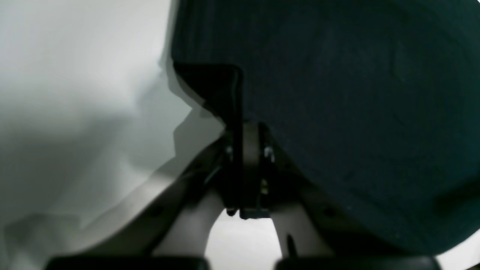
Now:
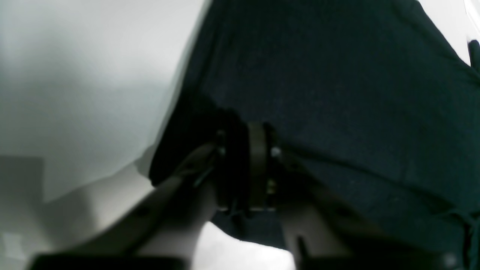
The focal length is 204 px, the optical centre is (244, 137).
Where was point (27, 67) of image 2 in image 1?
out of view
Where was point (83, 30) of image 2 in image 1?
out of view
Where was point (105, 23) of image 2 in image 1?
out of view
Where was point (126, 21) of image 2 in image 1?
out of view
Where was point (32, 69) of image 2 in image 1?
out of view
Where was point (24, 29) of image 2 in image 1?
out of view
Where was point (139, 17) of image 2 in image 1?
out of view
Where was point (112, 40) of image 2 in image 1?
out of view
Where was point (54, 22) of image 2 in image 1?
out of view
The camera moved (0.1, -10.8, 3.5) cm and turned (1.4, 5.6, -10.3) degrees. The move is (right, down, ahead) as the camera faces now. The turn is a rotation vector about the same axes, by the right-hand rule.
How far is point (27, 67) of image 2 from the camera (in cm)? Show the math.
Same point in image 1: out of view, so can't triangulate
Estimated depth ~ 10.2 cm
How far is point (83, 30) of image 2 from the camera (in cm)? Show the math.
Same point in image 1: out of view, so can't triangulate
Estimated depth ~ 11.1 cm
